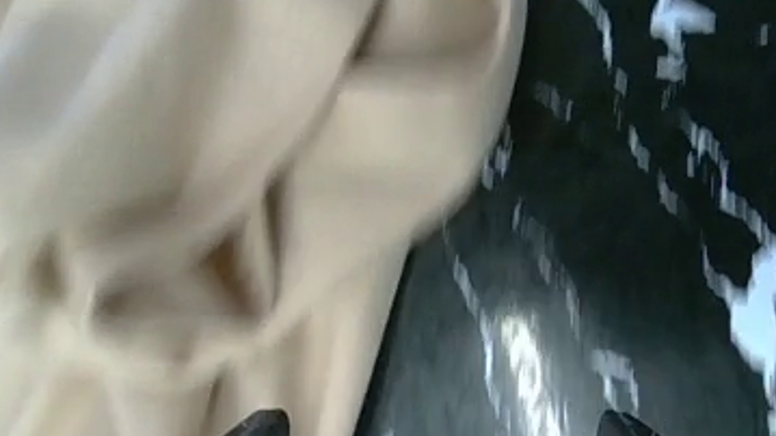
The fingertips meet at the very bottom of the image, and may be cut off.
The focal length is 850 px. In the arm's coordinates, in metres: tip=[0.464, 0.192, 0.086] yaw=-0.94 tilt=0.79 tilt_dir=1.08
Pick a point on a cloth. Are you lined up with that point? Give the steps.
Cloth: pixel (102, 169)
Where the gripper would land, going straight down: (560, 352)
Offset right in the picture ≈ -0.085 m
Offset up in the picture ≈ 0.047 m
Picture right, in the arm's axes = (cos(yaw), sin(yaw)) = (cos(-0.94), sin(-0.94)) = (0.590, -0.808)
Picture up, in the arm's axes = (-sin(yaw), cos(yaw)) = (0.808, 0.590)
Move = offset right · picture right + offset up · picture up = -0.085 · (0.590, -0.808) + 0.047 · (0.808, 0.590) = (-0.012, 0.096) m
New position = tip + move = (0.464, 0.192) + (-0.012, 0.096) = (0.452, 0.288) m
Distance to move = √((-0.012)² + 0.096²) = 0.097 m
Lined up (within 0.02 m)? 0.097 ≥ 0.02, so no
